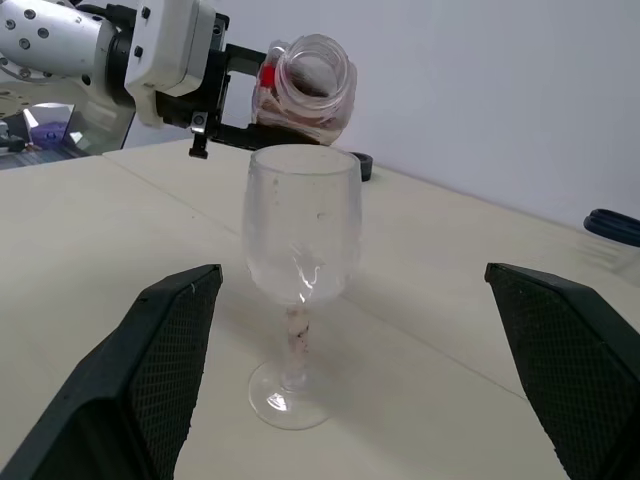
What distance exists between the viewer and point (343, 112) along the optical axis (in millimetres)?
220

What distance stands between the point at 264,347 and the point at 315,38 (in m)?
0.22

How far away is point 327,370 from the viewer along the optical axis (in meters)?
0.29

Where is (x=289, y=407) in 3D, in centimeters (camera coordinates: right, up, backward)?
(-1.7, -11.0, -26.1)

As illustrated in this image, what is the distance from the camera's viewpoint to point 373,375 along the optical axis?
0.29 m

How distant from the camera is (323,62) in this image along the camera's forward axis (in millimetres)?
202

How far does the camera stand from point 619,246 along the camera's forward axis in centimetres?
52.0

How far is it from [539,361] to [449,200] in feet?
1.87

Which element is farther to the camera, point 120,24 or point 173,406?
point 120,24

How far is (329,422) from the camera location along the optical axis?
0.834 feet

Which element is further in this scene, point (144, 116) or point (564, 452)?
point (144, 116)

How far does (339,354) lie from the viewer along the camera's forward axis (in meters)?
0.31

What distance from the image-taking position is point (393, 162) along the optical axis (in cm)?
70.5

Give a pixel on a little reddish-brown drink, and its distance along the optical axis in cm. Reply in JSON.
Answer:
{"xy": [297, 114], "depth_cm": 22.1}

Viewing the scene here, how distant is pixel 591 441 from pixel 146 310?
0.08 metres

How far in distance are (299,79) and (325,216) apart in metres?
0.08

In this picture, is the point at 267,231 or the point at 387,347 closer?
the point at 267,231

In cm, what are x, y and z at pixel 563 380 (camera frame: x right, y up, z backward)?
(4.6, -2.6, -7.2)

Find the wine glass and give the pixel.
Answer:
[299,250]
